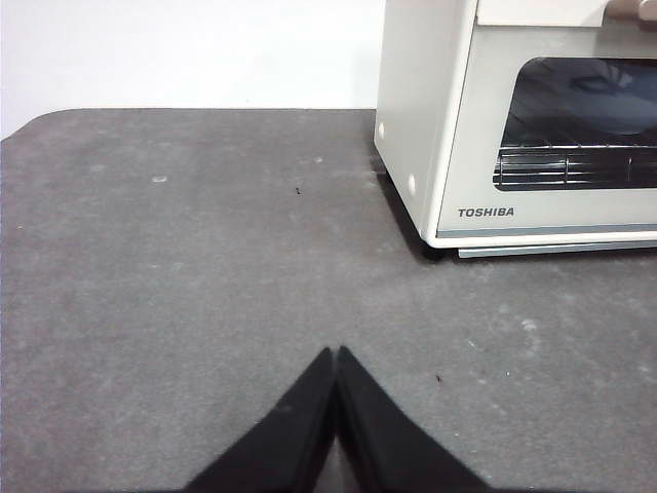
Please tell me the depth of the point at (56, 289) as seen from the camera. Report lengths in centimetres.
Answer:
Around 33.0 centimetres
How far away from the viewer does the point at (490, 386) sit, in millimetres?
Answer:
Around 269 millimetres
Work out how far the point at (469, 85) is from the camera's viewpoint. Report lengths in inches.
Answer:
Around 10.9 inches
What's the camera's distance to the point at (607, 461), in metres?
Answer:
Around 0.231 metres
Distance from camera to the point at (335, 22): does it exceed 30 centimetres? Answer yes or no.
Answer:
Yes
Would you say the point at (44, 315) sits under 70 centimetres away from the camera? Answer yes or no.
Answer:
Yes
